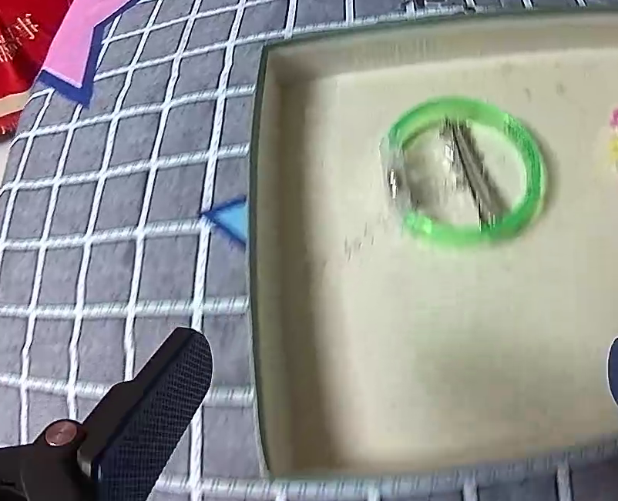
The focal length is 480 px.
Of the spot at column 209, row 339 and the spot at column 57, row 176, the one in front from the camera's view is the spot at column 209, row 339.
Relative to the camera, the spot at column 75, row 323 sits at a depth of 0.241 metres.
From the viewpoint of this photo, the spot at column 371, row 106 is 0.242 metres away.
